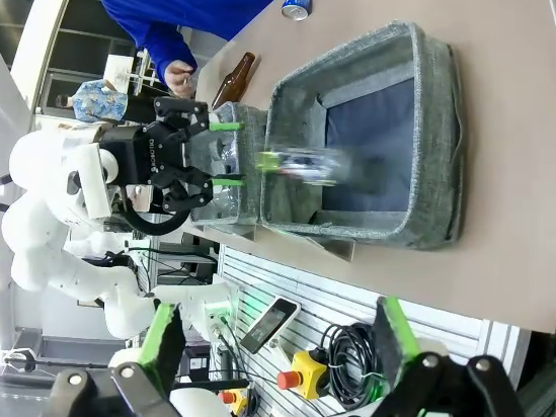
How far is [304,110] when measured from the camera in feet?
1.878

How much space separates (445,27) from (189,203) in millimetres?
374

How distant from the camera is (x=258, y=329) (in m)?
0.820

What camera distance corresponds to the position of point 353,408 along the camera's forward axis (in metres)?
0.582

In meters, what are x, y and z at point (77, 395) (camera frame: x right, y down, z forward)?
(-0.063, 0.059, 0.092)

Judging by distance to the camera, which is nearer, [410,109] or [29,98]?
[410,109]

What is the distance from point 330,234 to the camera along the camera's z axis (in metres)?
0.403

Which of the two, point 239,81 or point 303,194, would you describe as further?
point 239,81

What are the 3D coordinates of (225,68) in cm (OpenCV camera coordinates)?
(-15.6, -41.8, 102.7)

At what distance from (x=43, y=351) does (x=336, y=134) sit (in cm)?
585.9

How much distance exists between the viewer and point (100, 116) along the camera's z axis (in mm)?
3733

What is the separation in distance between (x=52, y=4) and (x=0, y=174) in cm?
273.2

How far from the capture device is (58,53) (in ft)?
14.753

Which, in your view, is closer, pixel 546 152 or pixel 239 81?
pixel 546 152

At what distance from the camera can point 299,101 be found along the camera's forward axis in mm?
562

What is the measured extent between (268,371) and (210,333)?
275 mm

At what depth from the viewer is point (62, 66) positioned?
4.564m

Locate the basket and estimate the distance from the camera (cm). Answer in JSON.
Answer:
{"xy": [433, 156], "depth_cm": 31.4}
